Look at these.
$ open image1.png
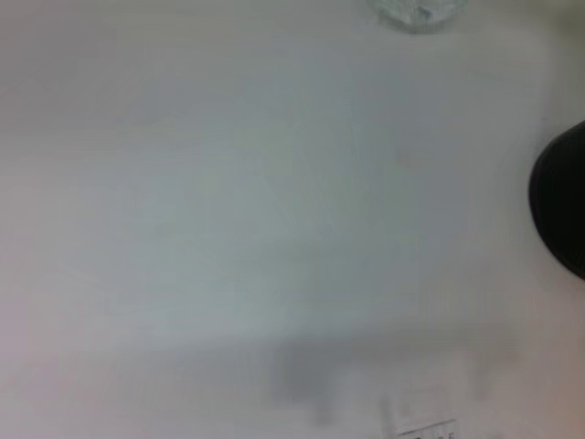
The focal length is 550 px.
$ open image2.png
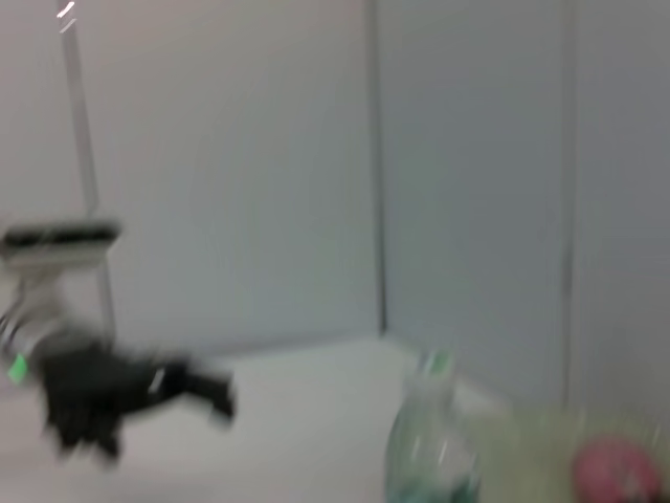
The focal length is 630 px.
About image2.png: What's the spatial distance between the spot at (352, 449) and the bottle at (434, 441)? 33.2 cm
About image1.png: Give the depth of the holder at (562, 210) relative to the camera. 24.0 cm
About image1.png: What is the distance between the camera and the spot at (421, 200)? 25.6 cm
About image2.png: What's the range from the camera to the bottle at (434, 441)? 38.3 cm
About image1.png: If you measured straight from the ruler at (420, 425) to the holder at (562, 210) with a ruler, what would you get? 10.9 cm
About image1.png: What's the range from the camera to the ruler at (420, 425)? 23.2 cm
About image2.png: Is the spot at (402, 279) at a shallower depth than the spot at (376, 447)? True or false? false
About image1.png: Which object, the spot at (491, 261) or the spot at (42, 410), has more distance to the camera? the spot at (491, 261)
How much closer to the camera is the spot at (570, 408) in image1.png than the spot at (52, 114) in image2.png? 56.8 cm
